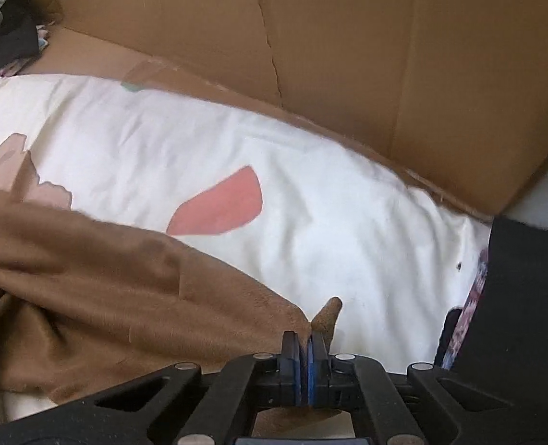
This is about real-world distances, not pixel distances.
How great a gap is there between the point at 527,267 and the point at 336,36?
0.632 feet

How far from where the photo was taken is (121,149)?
318 millimetres

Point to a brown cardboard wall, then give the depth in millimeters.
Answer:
[356,51], 227 millimeters

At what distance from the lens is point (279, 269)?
245mm

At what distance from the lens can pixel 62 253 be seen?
0.20m

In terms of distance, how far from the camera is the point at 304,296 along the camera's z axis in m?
0.23

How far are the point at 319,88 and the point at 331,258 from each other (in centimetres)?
14.6

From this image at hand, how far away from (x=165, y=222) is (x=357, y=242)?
0.482ft

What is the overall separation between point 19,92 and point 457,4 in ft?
1.72

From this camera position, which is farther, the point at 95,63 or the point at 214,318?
the point at 95,63

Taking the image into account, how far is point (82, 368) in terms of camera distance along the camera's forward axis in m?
0.18

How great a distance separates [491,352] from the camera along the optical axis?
12.3 cm

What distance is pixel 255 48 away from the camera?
0.958 ft

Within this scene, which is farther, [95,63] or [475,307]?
[95,63]

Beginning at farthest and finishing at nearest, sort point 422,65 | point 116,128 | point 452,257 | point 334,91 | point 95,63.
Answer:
point 95,63 > point 116,128 > point 334,91 > point 452,257 > point 422,65

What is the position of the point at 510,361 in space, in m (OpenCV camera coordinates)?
(0.101, 0.058, 0.119)

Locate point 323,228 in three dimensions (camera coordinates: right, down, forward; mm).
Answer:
(36, 4, 254)

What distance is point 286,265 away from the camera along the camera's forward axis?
0.24 m
